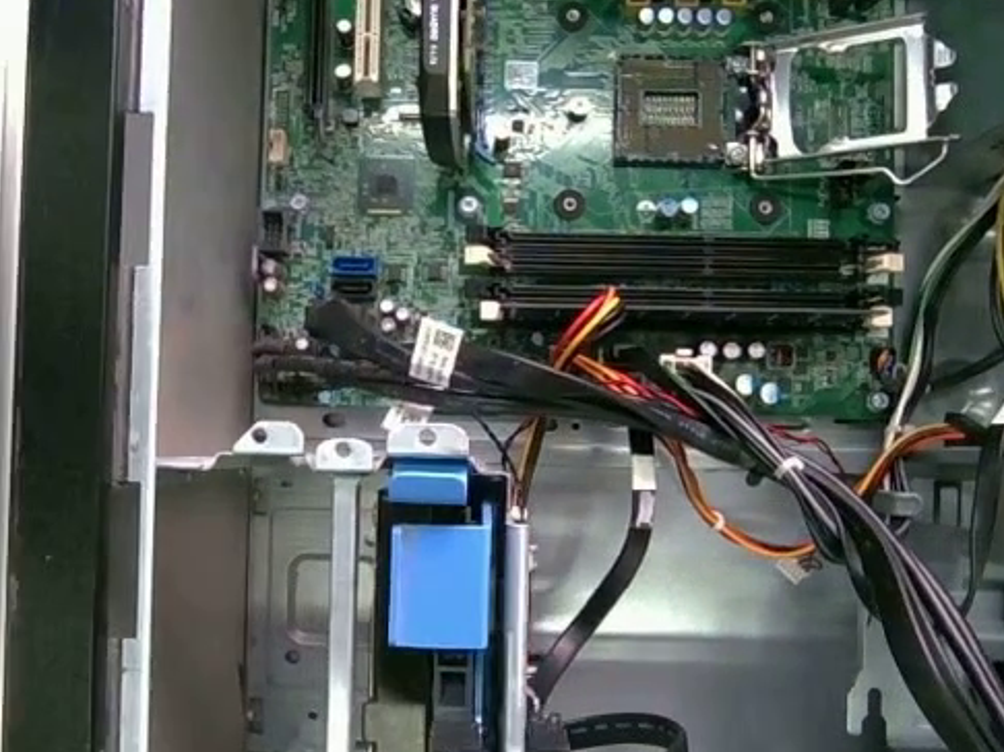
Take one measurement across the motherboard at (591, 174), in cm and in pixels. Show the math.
Actual size ≈ 23.2 cm
Opposite edges: (265, 174), (879, 174)
Size in the image = 879 - 265 = 614 px
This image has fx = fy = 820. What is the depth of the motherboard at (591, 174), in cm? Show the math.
Depth = focal length * actual size / size in the image = 820 * 23.2 / 614 = 31.0 cm
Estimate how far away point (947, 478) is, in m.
0.274
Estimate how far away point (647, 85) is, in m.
0.315
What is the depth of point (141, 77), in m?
0.168
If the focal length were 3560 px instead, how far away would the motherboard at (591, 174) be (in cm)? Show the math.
Depth = focal length * actual size / size in the image = 3560 * 23.2 / 614 = 134.5 cm
